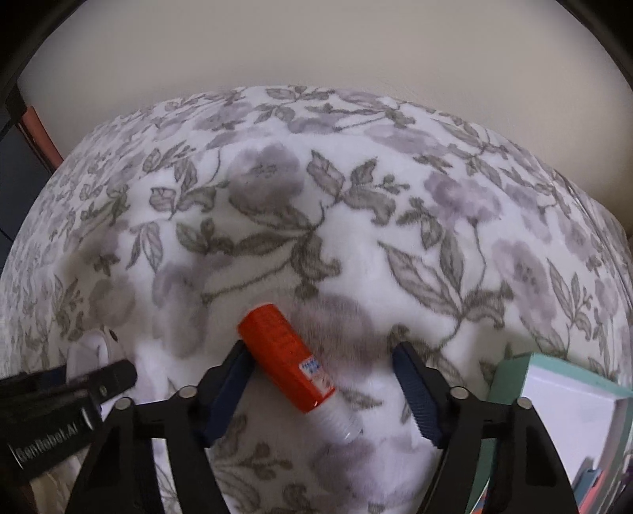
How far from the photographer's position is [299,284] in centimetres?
13.5

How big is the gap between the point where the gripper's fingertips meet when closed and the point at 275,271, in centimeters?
5.0

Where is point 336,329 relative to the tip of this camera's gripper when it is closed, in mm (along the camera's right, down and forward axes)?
(7, -10, -5)

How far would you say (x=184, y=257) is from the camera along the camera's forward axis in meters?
0.146

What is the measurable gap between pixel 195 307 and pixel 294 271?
0.064 meters

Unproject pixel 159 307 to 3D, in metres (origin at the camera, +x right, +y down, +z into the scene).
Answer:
(-0.105, 0.019, 0.133)

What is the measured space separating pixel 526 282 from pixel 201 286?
0.221 metres

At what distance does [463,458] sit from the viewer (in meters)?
0.042

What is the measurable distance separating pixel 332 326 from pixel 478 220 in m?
0.131

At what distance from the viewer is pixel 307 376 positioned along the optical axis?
0.319ft

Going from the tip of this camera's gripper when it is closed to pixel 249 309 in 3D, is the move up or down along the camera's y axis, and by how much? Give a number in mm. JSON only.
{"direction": "up", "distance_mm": 19}

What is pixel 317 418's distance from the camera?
9.6cm

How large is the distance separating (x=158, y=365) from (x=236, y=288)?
0.234 feet

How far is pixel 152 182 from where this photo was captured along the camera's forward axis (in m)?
0.184

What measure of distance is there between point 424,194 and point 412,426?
0.150 metres

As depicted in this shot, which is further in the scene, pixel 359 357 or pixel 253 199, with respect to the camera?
pixel 253 199

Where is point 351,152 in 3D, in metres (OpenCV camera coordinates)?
(0.024, -0.102, 0.177)

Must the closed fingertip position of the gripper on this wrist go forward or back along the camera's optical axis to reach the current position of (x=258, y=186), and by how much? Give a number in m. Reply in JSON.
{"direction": "forward", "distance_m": 0.037}

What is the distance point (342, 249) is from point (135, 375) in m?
0.156

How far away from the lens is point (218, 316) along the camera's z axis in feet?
0.425

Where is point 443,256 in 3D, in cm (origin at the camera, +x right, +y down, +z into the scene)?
(7.6, -1.4, 13.8)

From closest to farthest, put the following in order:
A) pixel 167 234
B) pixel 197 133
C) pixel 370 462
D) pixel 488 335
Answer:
pixel 370 462
pixel 488 335
pixel 167 234
pixel 197 133

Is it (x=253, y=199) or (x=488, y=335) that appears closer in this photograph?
(x=488, y=335)

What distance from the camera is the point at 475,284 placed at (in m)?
0.130

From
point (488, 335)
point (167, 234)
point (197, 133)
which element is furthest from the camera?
point (197, 133)

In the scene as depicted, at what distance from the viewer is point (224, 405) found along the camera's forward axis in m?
0.074

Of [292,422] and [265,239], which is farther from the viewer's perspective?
[265,239]
